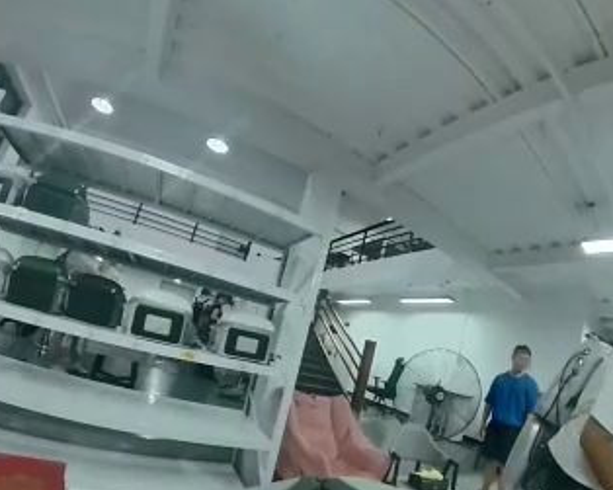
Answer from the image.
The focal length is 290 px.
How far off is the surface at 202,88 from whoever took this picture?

~2.228 meters.

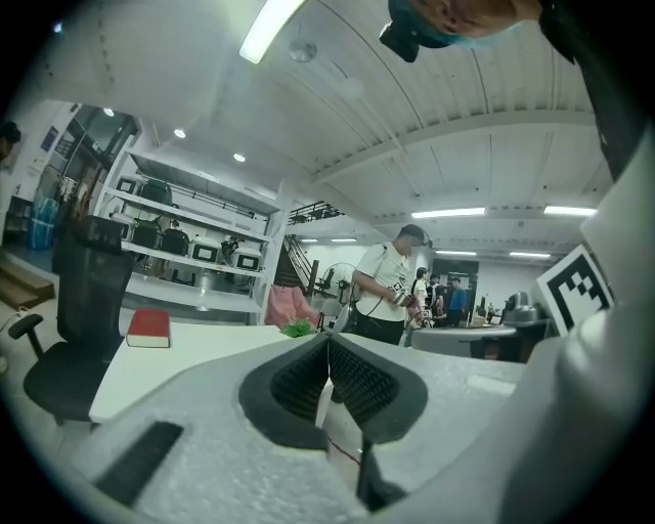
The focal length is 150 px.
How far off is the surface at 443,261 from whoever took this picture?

~5.165 meters.

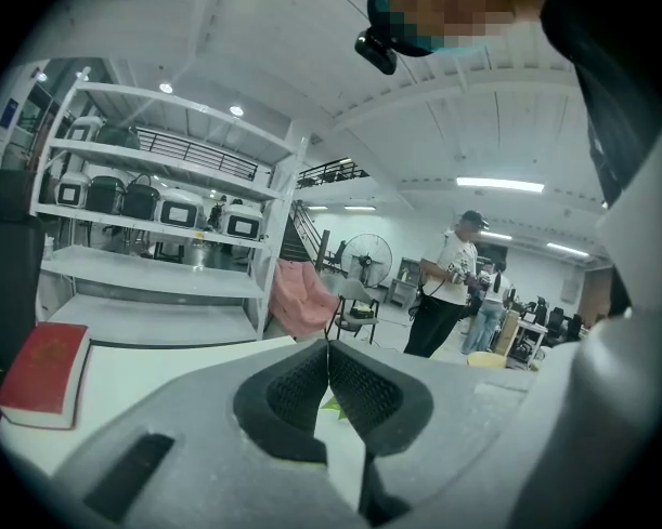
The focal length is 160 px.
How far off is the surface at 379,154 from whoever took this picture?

~2.515 meters.

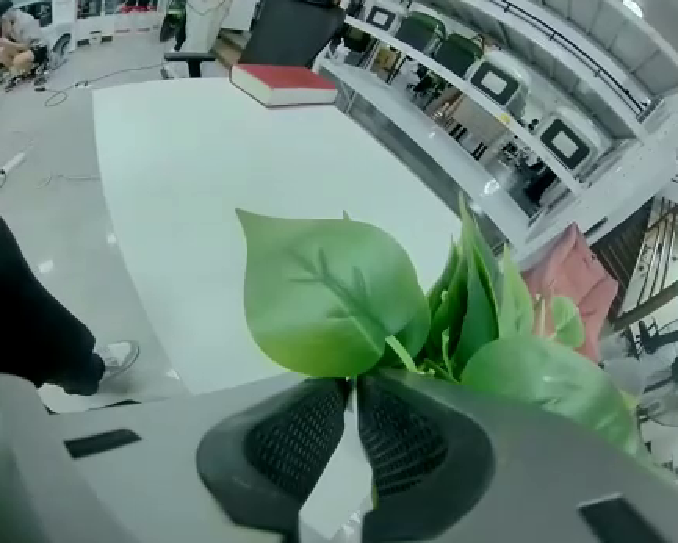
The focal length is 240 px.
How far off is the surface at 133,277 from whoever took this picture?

~0.204 meters.

